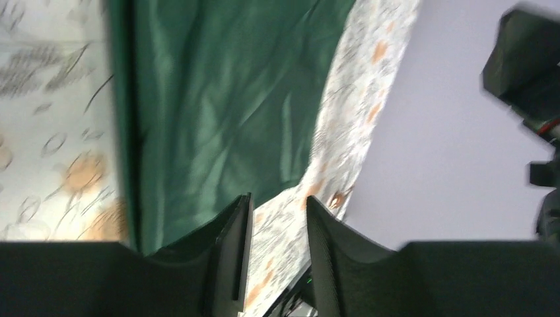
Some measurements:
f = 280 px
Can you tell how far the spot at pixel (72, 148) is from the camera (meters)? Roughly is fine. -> I'd estimate 0.12 meters.
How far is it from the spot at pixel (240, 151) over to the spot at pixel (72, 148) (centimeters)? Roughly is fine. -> Estimated: 13 centimeters.
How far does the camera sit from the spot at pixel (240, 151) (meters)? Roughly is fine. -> 0.23 meters or so.
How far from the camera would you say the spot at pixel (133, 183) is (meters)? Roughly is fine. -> Close to 0.15 meters.
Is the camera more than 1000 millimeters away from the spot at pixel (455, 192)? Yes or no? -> No.
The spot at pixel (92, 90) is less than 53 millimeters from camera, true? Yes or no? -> No.
